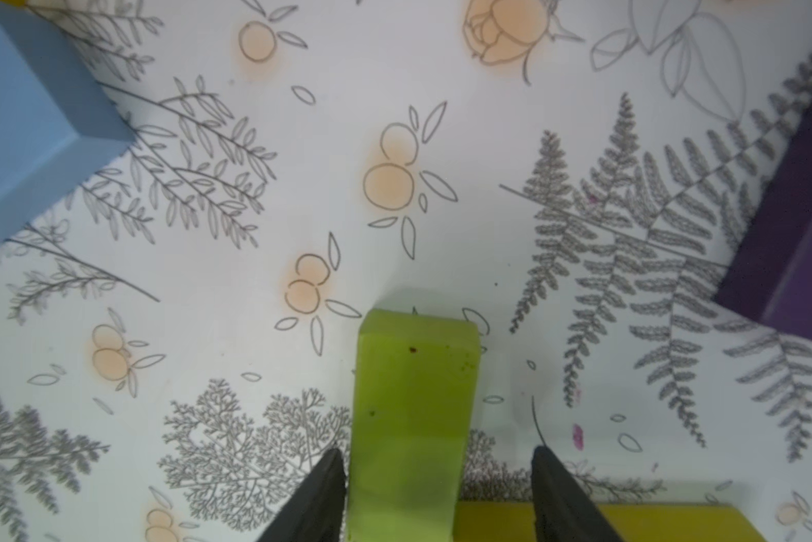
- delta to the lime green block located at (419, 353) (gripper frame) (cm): left 0.4, up 3.4, forward 0.3
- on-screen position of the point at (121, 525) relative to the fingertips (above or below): below
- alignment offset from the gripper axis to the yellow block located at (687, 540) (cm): right 7.2, down 2.0
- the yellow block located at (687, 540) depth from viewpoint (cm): 9.8
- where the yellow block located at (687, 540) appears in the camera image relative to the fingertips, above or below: below
